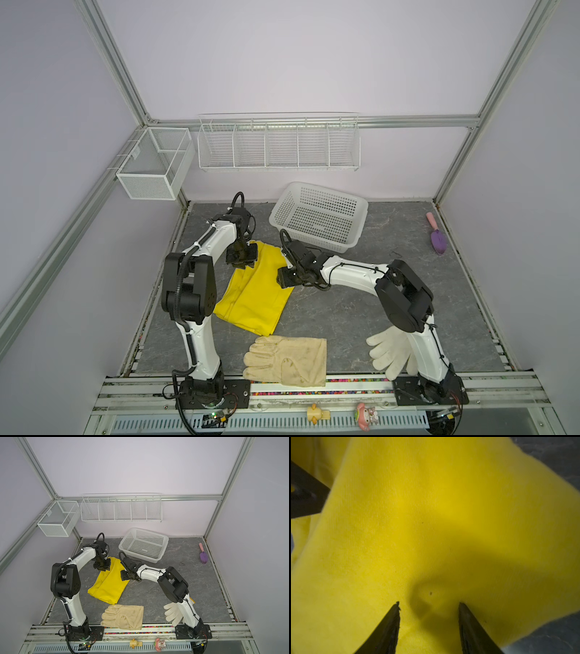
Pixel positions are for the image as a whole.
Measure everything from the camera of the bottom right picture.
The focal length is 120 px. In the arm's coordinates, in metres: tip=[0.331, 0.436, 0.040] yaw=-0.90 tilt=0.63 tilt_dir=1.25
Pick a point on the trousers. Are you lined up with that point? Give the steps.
Trousers: pixel (422, 530)
Spot straight below the gripper: (430, 609)
Offset right in the picture ~ -0.002 m
Offset up in the picture ~ 0.060 m
Picture right, in the arm's axes = (cos(yaw), sin(yaw)) = (cos(-0.90), sin(-0.90)) = (0.622, -0.783)
Picture up, in the arm's axes = (-sin(yaw), cos(yaw)) = (0.783, 0.622)
Move = offset right * picture right + offset up * picture up = -0.002 * (0.622, -0.783) + 0.060 * (0.783, 0.622) = (0.046, 0.039) m
Goal = tip + move = (0.331, 0.436) + (0.046, 0.039) = (0.377, 0.475) m
Length of the move = sqrt(0.046**2 + 0.039**2) = 0.060 m
Lined up (within 0.02 m)? 0.060 >= 0.02, so no
